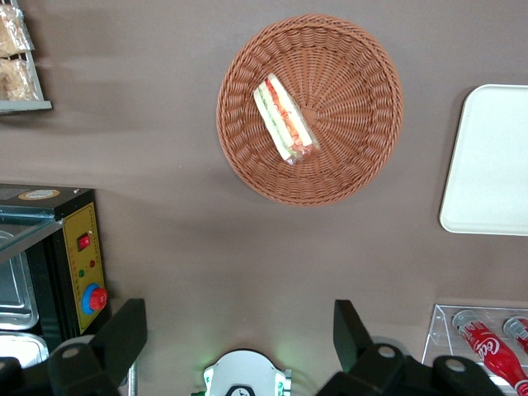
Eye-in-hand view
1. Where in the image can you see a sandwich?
(285,119)
